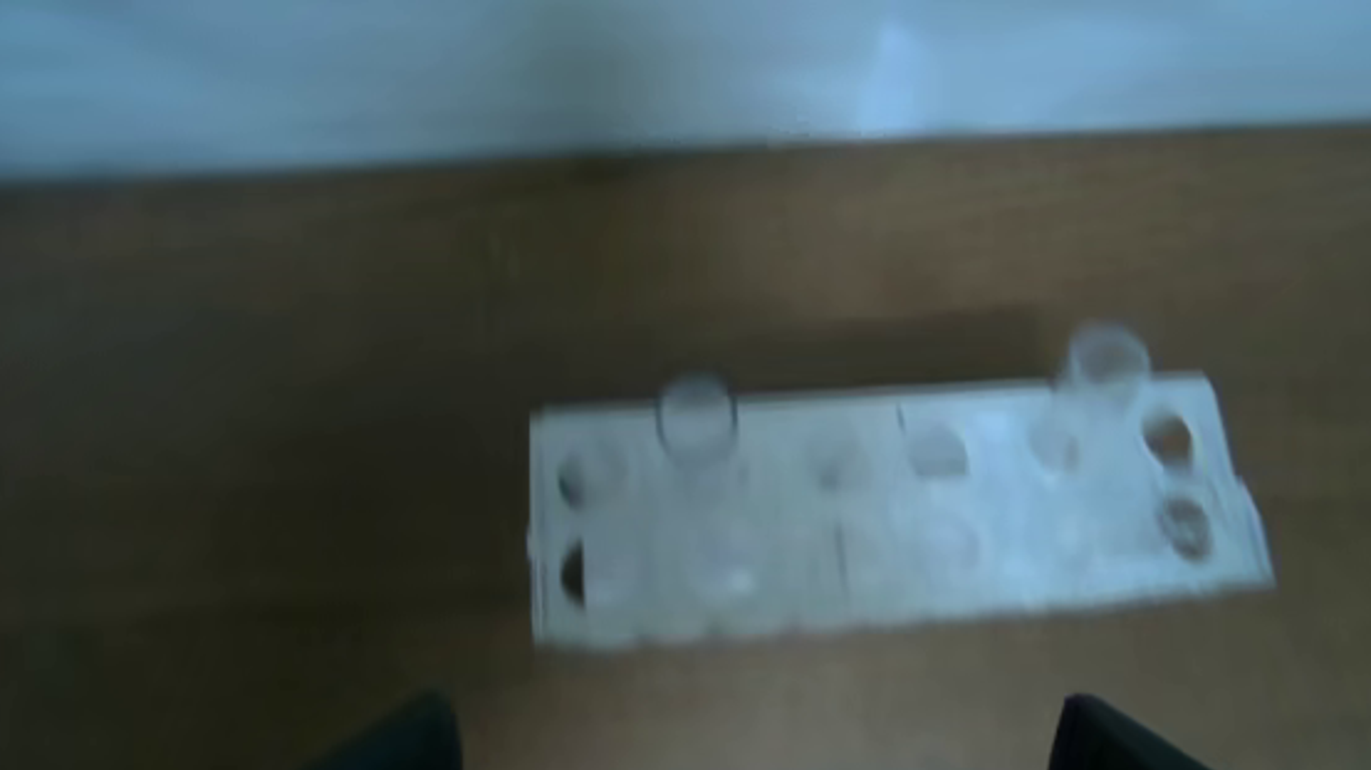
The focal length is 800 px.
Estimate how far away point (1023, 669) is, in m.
0.28
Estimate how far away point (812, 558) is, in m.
0.20
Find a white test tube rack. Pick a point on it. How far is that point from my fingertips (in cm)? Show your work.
Where the fingertips would meet: at (752, 744), depth ≈ 9.6 cm
White test tube rack: at (889, 533), depth ≈ 19.9 cm
Ahead = object depth - fingertip depth = 19.9 - 9.6 = 10.3 cm
Right of the fingertips ≈ 3.4 cm
Down from the fingertips ≈ -1.4 cm
Distance = √(ahead² + right² + down²) = √(10.3² + 3.4² + (-1.4)²) = 10.9 cm
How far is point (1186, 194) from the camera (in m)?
0.34
